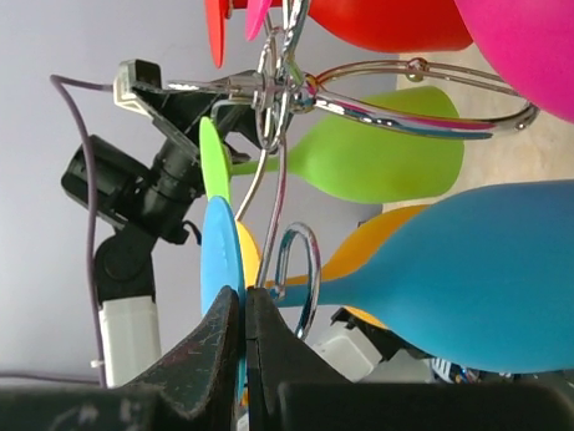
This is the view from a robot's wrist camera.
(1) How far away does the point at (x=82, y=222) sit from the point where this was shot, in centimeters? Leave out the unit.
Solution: 74.1
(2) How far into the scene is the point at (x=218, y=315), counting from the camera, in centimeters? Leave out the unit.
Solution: 11.2
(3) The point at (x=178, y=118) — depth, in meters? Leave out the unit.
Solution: 0.430
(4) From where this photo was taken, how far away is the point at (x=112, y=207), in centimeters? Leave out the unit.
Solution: 48.2
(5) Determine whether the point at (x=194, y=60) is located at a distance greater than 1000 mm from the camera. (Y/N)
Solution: N
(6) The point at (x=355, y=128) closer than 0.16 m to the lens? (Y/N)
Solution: N
